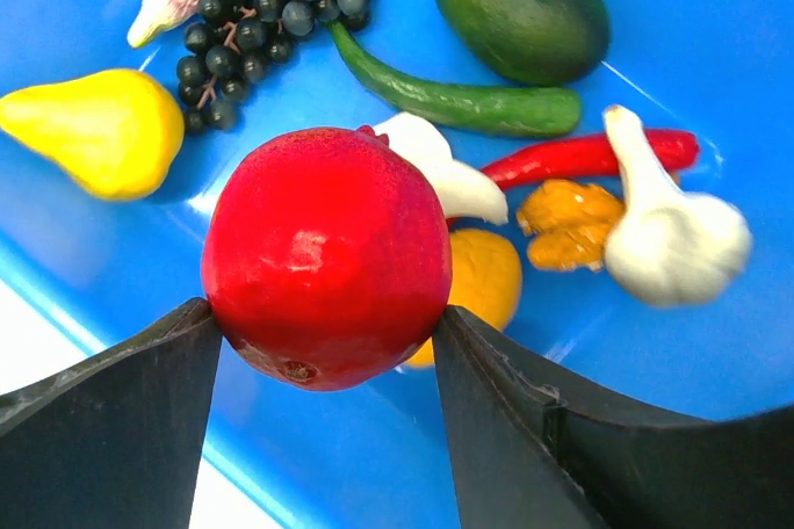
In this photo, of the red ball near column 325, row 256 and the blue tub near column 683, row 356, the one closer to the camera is the red ball.
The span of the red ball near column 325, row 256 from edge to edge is 6.6 cm.
